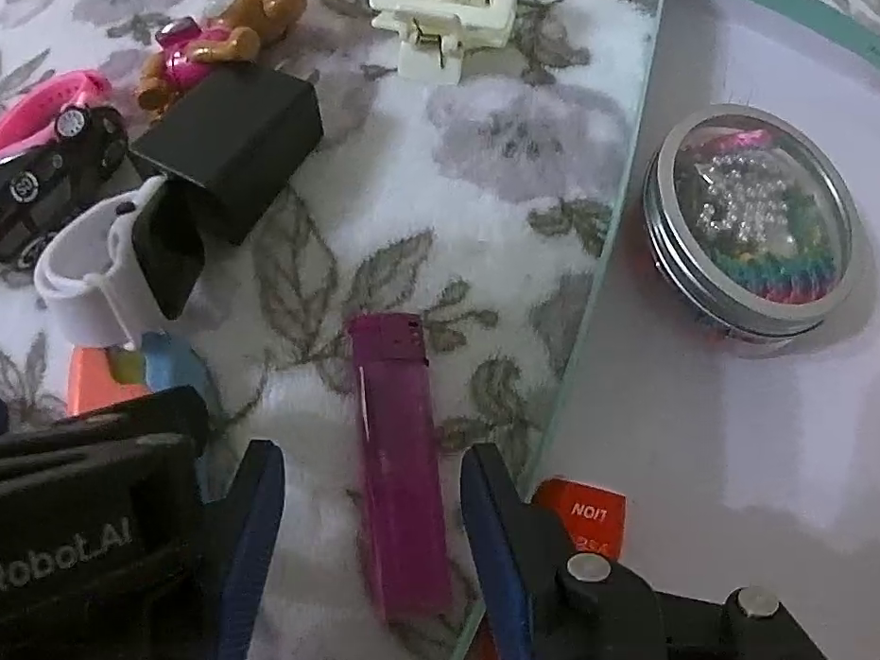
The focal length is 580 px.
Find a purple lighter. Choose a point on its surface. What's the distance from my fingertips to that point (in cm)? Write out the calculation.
Where the fingertips would meet: at (370, 464), depth ≈ 12.9 cm
Purple lighter: at (405, 557), depth ≈ 13.4 cm
Forward = object depth − fingertip depth = 13.4 − 12.9 = 0.5 cm
Right of the fingertips ≈ 0.9 cm
Down from the fingertips ≈ 2.6 cm
Total distance = √(forward² + right² + down²) = √(0.5² + 0.9² + 2.6²) = 2.8 cm
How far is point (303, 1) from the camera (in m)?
0.191
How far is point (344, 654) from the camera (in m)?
0.134
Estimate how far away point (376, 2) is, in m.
0.189
